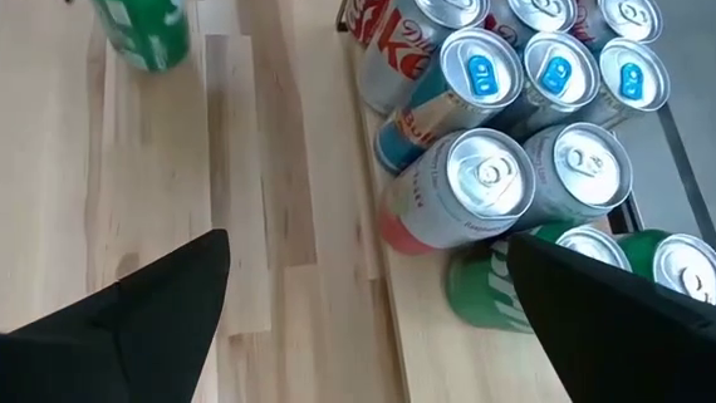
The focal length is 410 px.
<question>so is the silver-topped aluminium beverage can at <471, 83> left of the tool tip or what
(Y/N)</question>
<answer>N</answer>
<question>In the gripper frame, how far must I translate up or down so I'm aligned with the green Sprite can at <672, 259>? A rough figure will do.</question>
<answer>down 0.07 m</answer>
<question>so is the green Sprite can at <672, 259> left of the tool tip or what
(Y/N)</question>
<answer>N</answer>
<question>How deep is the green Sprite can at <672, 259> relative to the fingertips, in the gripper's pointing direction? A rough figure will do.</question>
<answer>roughly 0.11 m</answer>
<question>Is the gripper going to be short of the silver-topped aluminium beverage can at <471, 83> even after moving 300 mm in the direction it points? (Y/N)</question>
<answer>N</answer>
